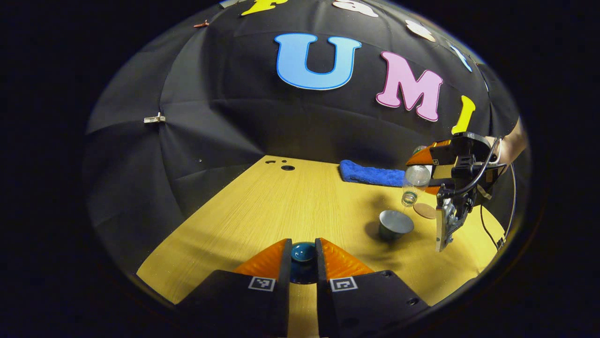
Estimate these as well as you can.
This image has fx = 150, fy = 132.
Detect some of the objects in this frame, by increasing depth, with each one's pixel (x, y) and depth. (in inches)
gray bowl: [393, 224]; 9.9 in
blue towel: [350, 172]; 20.8 in

